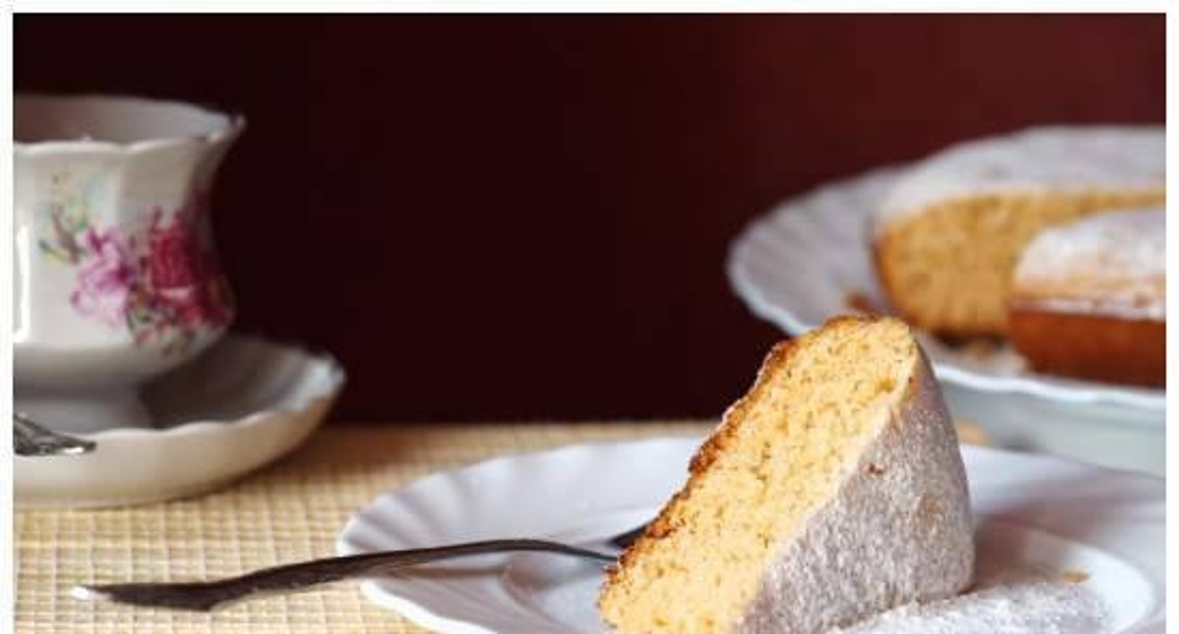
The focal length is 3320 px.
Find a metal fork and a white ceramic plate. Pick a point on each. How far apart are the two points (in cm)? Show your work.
Metal fork: at (316, 575), depth ≈ 73.2 cm
White ceramic plate: at (837, 266), depth ≈ 104.9 cm
Gap across the image ≈ 15.7 cm
Depth gap = 104.9 − 73.2 = 31.7 cm
Straight-line distance = √(gap across the image² + depth gap²) = √(15.7² + 31.7²) = 35.4 cm
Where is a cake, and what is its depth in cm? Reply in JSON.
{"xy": [1000, 215], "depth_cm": 104.7}
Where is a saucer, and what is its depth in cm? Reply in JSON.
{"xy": [193, 427], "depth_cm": 82.2}
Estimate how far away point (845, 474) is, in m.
0.725
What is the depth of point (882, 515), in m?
0.730
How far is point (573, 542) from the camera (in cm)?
78.7
